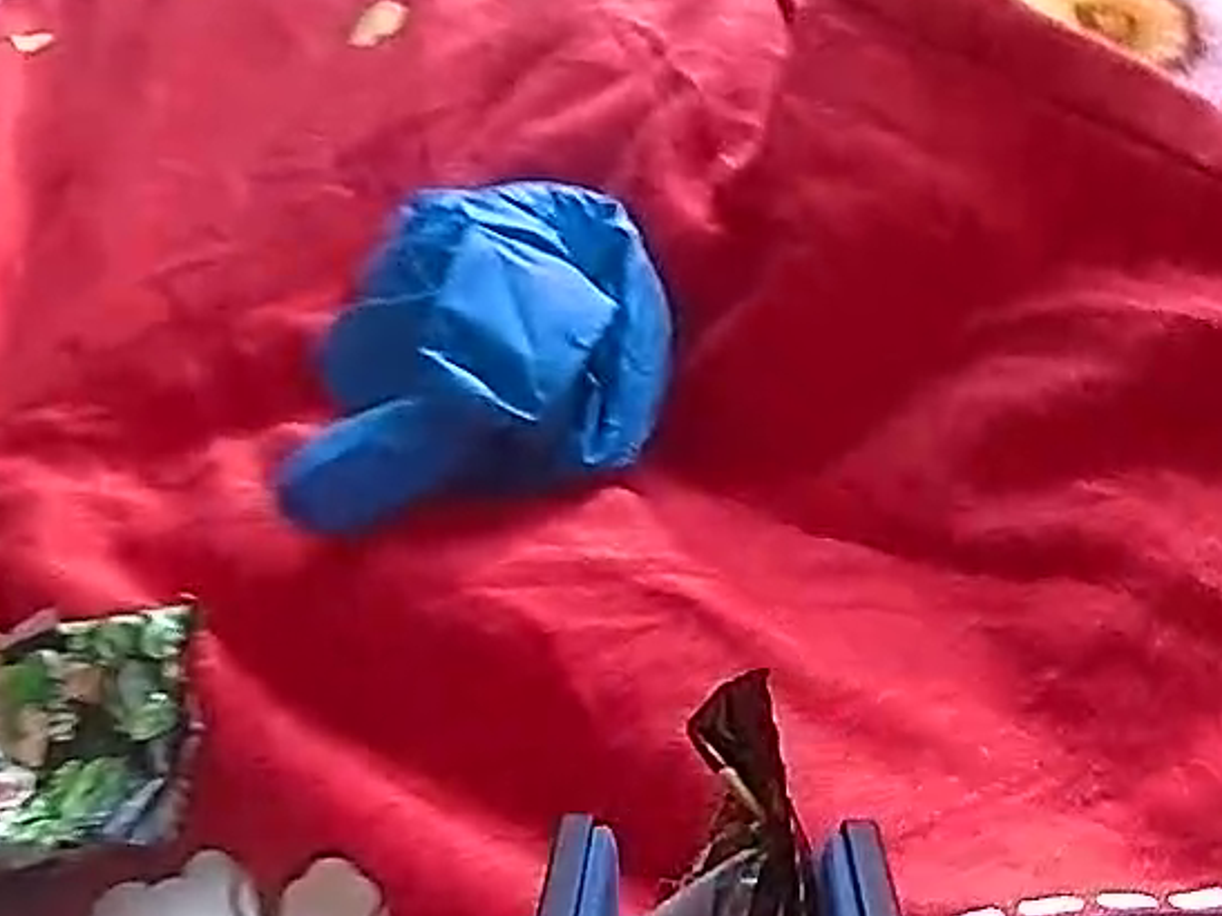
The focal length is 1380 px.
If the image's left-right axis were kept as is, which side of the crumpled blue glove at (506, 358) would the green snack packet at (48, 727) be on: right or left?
Left
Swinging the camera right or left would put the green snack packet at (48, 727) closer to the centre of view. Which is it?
Left
